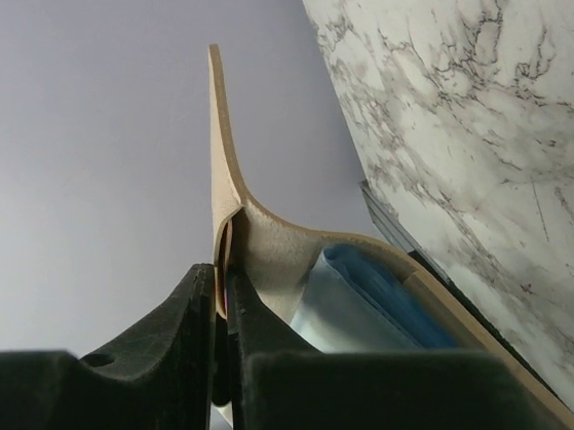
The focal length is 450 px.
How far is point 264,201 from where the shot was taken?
667mm

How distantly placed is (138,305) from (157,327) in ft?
2.20

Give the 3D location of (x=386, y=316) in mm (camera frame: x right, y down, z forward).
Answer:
(24, 25, 111)

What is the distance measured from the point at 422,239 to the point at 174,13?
411 millimetres

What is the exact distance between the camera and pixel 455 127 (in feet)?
0.84

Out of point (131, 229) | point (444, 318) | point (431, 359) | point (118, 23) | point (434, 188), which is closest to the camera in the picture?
point (431, 359)

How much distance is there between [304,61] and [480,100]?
418 millimetres

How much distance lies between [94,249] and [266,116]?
33.3 cm

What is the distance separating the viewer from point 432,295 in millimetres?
106

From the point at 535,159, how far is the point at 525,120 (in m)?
0.02

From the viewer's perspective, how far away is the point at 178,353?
0.247ft

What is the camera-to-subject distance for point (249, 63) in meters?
0.59

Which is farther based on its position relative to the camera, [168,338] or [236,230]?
[236,230]

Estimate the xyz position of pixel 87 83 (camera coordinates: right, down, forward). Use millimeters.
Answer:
(-270, -178, 576)

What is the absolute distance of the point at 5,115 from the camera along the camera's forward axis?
57.7 centimetres

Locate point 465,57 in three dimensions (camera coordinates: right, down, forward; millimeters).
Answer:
(80, -71, 212)

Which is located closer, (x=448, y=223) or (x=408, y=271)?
(x=408, y=271)

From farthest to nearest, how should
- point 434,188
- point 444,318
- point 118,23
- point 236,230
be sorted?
point 118,23 → point 434,188 → point 236,230 → point 444,318

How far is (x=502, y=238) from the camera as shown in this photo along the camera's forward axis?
0.26 meters

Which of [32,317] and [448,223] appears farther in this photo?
[32,317]

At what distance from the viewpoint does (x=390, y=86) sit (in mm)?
338

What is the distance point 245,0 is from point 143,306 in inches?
19.06

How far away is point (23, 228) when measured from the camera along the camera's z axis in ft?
2.09
